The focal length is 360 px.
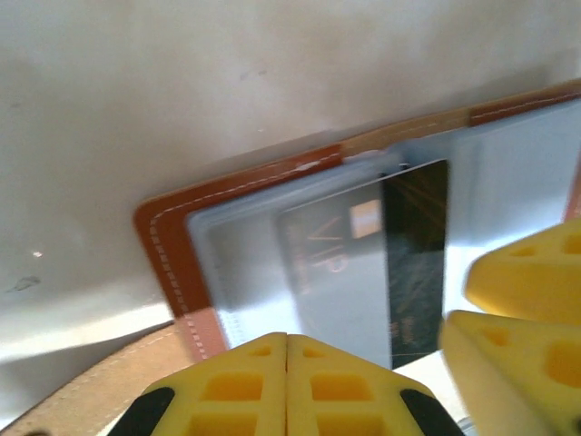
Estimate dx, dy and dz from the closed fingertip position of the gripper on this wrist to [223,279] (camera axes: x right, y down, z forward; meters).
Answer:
(-0.017, -0.018, 0.004)

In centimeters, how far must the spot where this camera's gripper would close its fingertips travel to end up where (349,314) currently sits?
3.3

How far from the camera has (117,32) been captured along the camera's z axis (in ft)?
0.234

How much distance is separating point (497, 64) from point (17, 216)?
0.139 meters

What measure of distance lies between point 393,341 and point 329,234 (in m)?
0.058

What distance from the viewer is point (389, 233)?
0.109 m

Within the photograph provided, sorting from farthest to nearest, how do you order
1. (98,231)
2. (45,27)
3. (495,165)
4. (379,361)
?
(379,361), (495,165), (98,231), (45,27)

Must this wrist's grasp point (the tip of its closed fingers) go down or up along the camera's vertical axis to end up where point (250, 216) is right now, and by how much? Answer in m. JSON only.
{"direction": "up", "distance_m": 0.035}

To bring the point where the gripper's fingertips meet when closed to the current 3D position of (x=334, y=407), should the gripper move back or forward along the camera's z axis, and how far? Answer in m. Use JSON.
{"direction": "back", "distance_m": 0.035}

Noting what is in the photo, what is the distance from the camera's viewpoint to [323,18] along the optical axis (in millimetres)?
85

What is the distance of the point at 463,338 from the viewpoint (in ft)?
0.264

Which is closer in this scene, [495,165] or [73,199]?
[73,199]

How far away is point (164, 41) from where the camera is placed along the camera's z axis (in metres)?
0.075

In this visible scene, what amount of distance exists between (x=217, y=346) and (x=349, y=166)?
0.223 feet

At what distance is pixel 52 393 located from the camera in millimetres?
102

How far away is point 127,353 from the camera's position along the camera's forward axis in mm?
104

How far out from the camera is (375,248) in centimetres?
11.0

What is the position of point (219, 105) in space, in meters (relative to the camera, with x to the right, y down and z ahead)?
(-0.016, -0.028, 0.085)

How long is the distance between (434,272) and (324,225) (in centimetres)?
4.8

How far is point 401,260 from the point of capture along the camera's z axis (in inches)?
4.53

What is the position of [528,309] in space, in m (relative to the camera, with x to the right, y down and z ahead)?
(0.067, 0.024, 0.097)

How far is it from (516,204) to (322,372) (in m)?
0.094

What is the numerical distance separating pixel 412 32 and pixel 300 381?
0.091 meters

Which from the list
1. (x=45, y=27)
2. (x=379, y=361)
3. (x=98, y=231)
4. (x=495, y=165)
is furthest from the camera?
(x=379, y=361)

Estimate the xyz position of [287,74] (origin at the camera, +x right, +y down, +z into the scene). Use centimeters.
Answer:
(0.1, -3.6, 8.8)
